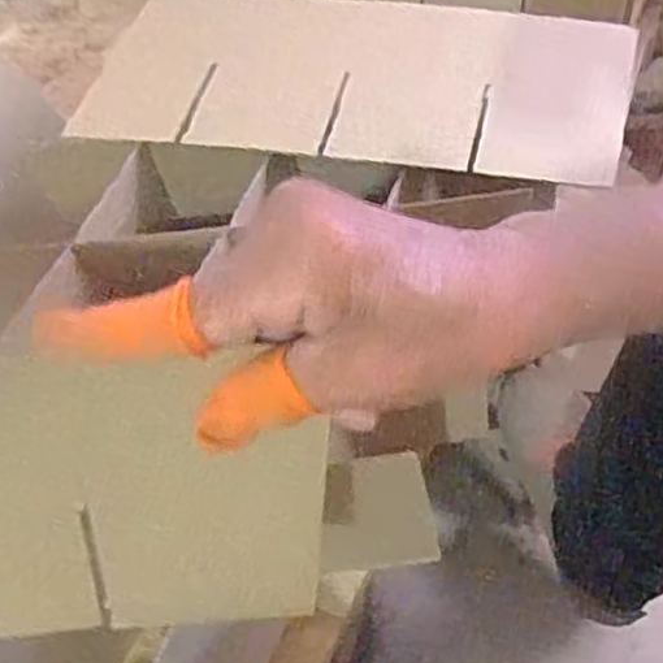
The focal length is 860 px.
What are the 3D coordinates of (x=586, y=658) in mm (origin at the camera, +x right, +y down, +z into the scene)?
(230, 294, 744)

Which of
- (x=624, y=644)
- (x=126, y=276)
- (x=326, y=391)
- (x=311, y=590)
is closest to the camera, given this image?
(x=326, y=391)

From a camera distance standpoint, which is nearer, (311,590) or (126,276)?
(311,590)

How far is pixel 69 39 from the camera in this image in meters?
0.80

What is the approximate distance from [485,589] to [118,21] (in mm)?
611

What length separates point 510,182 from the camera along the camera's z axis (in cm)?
45.2

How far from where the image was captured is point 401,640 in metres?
0.77

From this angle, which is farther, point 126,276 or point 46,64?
point 46,64

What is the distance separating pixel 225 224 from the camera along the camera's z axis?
1.553 feet

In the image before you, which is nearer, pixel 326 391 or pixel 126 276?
pixel 326 391

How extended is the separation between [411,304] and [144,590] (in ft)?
0.58

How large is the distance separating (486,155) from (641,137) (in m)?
0.43

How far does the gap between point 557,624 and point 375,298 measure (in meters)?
0.63

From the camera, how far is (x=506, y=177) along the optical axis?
0.45 m

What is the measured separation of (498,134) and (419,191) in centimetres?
5.4

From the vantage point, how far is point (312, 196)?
0.800 ft

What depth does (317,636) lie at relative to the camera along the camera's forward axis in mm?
467

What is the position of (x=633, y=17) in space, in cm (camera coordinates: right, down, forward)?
(26.6, -27.6, 73.7)

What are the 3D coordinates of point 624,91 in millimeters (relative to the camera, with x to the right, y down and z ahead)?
(168, -137, 479)

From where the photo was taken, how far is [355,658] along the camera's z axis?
68.5cm

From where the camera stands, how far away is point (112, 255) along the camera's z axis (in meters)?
0.48

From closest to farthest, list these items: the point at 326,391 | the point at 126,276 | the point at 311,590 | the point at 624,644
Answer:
the point at 326,391 < the point at 311,590 < the point at 126,276 < the point at 624,644

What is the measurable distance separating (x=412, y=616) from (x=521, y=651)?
10.4 centimetres
